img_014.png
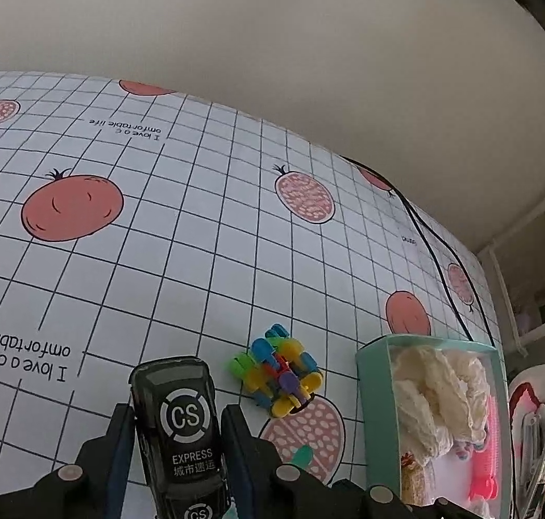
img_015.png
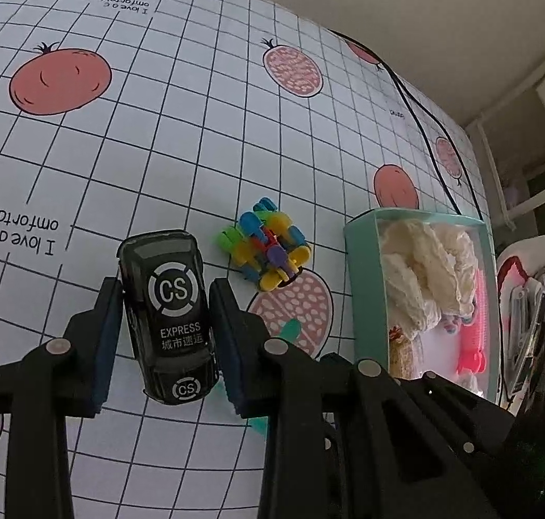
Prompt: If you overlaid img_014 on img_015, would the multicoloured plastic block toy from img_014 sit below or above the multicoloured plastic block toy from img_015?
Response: below

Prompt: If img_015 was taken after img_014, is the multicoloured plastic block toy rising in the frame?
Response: yes

